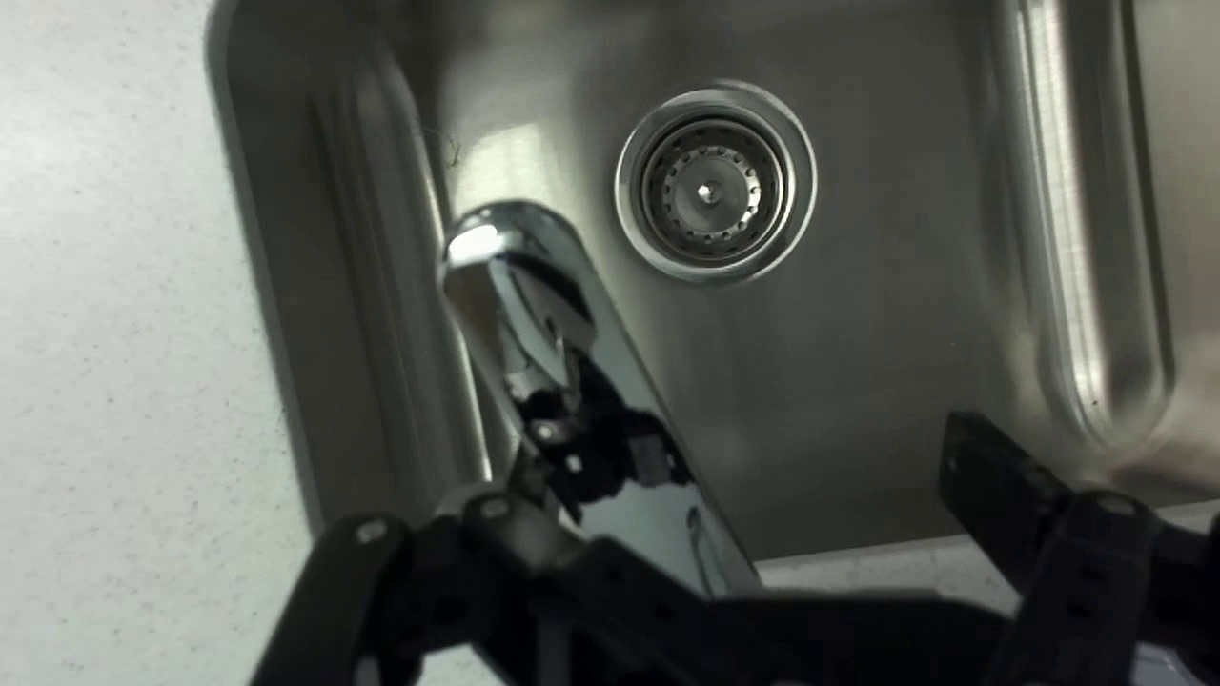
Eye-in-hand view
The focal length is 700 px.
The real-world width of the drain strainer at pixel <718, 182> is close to 11.5 cm.
